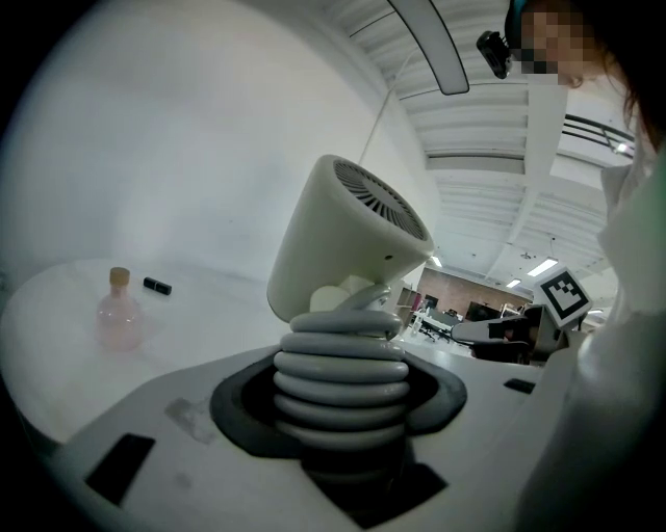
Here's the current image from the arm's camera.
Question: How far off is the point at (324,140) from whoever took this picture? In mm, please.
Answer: 694 millimeters

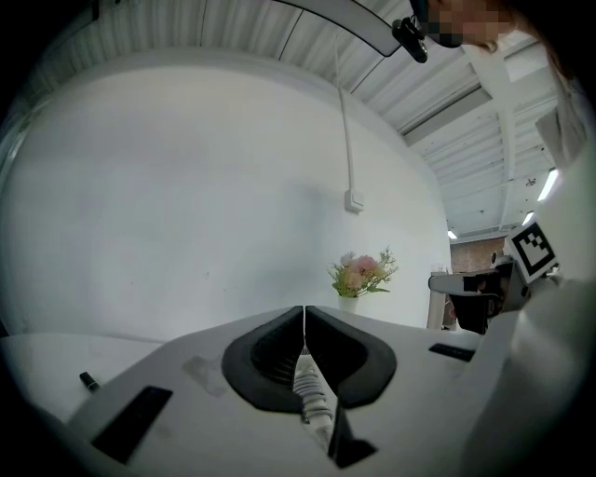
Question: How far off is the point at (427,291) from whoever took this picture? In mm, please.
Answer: 881 millimeters

